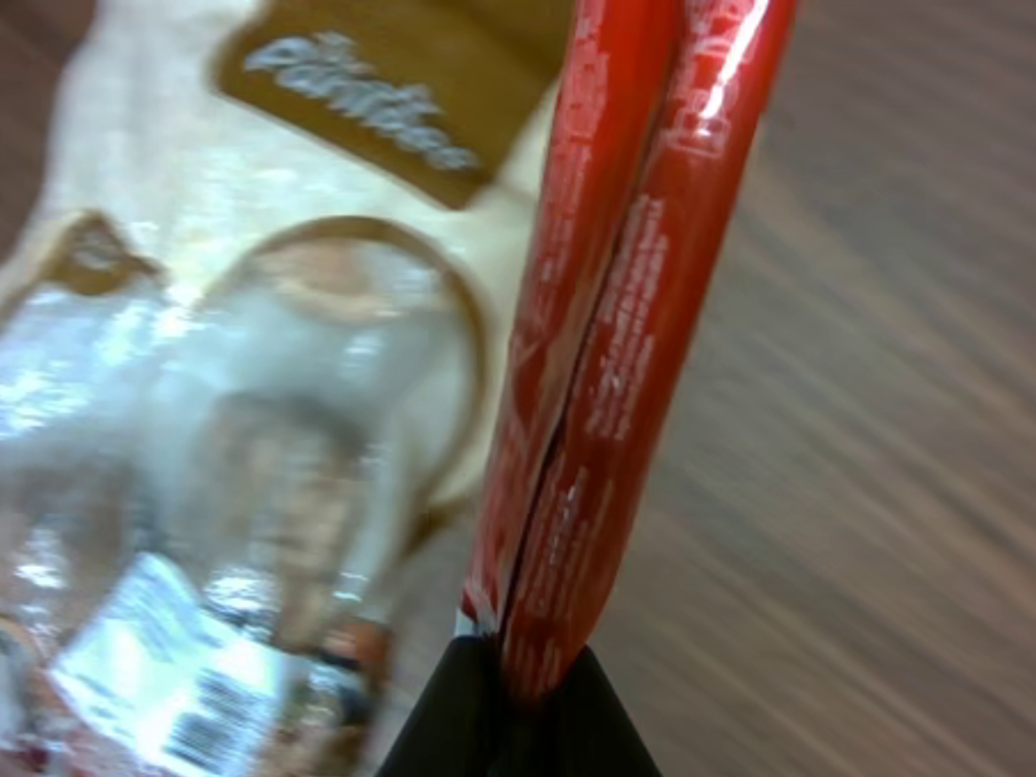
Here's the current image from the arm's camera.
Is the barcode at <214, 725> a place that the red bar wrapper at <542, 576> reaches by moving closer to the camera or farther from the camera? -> farther
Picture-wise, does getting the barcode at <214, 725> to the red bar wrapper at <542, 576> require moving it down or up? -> up
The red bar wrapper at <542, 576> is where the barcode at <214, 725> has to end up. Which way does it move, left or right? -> right
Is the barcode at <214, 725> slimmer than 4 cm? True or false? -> true
